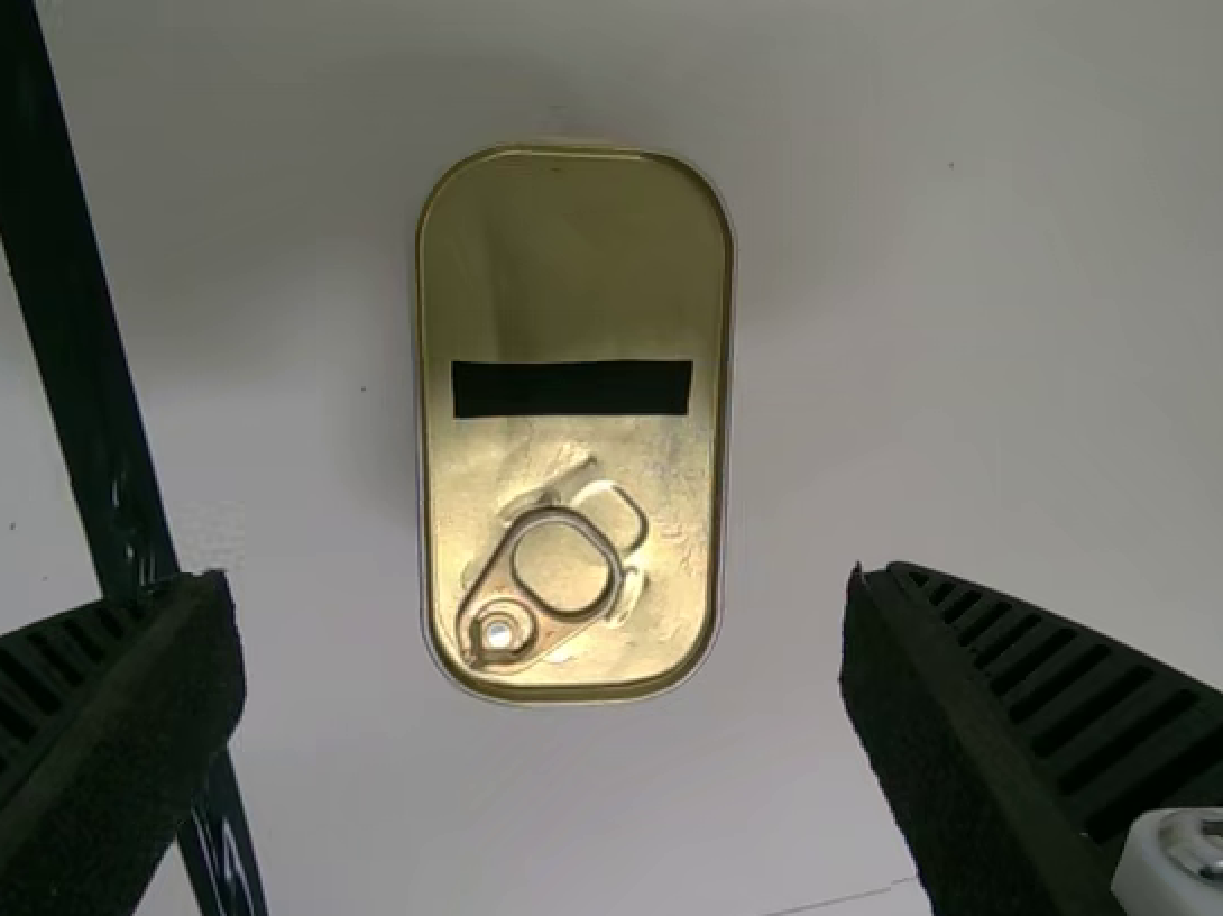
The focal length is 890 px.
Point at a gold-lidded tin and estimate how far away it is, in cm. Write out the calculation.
Pixel: (575, 290)
Endpoints: (564, 702), (577, 146)
Size in the image = sqrt((577 - 564)**2 + (702 - 146)**2) = 556 px
Physical size ~ 10.1 cm
Distance from the camera = focal length * physical size / size in the image = 890 * 10.1 / 556 = 16.2 cm
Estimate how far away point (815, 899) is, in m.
0.247
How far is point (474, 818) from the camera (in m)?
0.227
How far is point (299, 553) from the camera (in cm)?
20.5
